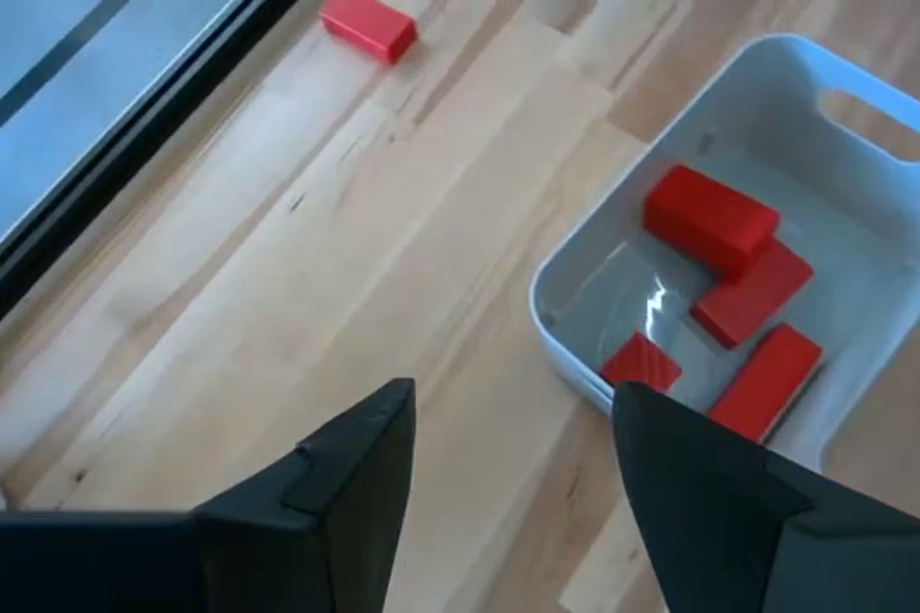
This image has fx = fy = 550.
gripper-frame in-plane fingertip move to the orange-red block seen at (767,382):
0.14 m to the right and 0.07 m down
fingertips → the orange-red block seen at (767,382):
0.22 m
